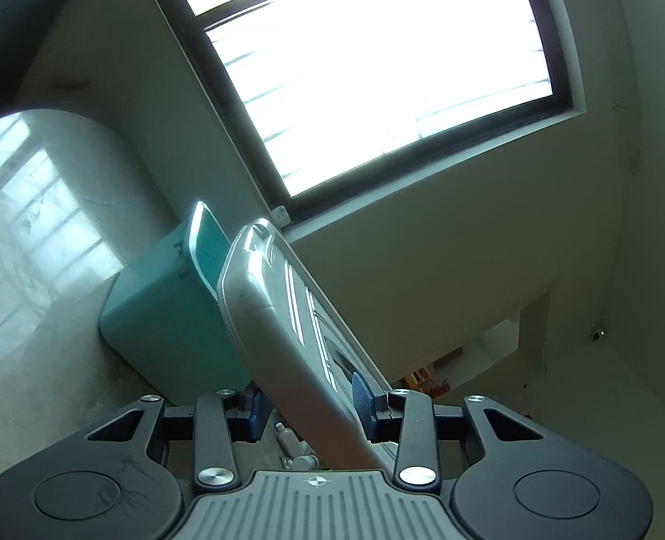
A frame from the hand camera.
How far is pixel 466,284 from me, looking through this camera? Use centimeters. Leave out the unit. 131.7
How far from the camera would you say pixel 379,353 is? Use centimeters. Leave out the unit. 133.4
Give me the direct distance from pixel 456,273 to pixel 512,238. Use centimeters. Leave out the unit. 30.7
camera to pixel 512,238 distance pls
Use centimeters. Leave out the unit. 128.4
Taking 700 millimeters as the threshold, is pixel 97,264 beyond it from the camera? no
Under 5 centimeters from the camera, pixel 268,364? no
